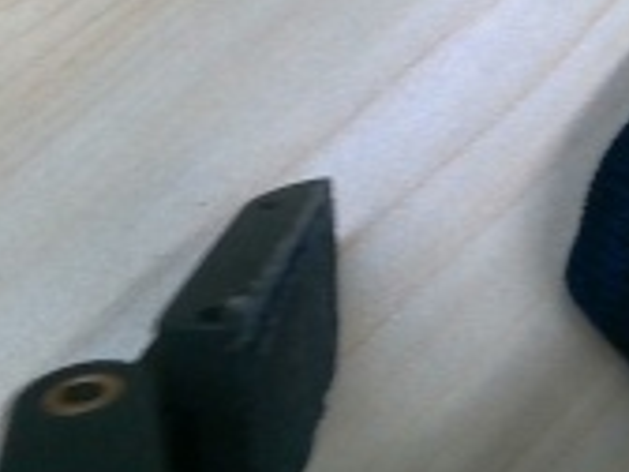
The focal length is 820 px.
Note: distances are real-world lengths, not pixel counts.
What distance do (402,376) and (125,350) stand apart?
0.121 feet

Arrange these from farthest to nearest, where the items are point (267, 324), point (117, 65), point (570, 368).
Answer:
point (117, 65) → point (570, 368) → point (267, 324)

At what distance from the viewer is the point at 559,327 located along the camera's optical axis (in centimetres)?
10.8

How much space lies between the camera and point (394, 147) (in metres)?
0.118

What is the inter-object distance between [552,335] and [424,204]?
0.084 feet

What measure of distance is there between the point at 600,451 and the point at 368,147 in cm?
5.3

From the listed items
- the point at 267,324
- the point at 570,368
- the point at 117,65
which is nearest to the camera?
the point at 267,324

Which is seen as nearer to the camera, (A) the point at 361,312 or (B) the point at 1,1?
(A) the point at 361,312

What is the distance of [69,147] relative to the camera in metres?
0.124

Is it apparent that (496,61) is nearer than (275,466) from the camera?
No

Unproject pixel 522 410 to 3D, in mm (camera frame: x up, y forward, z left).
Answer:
(-23, 106, -28)

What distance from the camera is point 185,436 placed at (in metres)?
0.072

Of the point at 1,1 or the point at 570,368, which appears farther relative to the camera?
the point at 1,1

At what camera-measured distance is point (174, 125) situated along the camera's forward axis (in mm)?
123

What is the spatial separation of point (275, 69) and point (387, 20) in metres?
0.019

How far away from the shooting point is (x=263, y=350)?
71 millimetres

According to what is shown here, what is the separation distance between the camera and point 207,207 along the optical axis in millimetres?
119

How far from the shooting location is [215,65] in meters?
0.125

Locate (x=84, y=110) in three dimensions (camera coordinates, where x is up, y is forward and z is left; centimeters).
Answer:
(1.8, 12.6, 3.2)

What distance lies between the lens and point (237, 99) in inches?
4.85

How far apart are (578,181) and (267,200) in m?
0.047

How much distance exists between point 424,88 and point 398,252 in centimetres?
2.6

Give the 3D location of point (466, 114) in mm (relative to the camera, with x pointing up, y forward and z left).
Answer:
(18, 118, -22)
